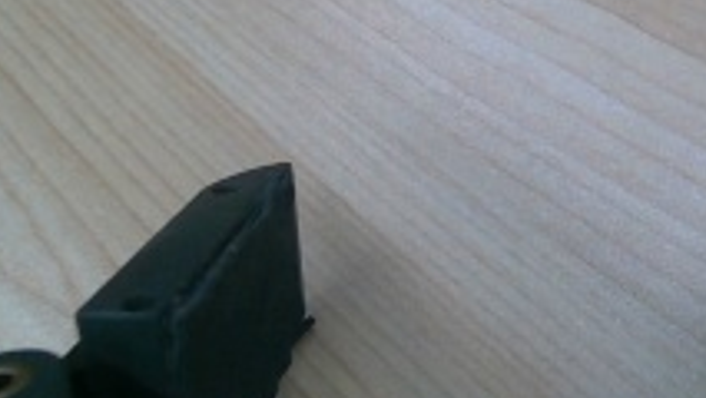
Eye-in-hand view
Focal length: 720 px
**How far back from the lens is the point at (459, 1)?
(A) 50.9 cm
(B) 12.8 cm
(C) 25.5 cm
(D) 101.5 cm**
(B) 12.8 cm

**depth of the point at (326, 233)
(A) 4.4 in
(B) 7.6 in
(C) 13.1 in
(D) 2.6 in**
(A) 4.4 in

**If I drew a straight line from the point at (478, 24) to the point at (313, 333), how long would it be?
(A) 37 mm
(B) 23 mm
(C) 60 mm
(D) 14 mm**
(C) 60 mm

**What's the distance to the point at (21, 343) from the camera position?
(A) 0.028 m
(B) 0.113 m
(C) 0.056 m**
(B) 0.113 m

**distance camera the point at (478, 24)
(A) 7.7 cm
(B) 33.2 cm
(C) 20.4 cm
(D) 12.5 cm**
(D) 12.5 cm

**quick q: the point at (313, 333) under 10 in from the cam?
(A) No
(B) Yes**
(B) Yes

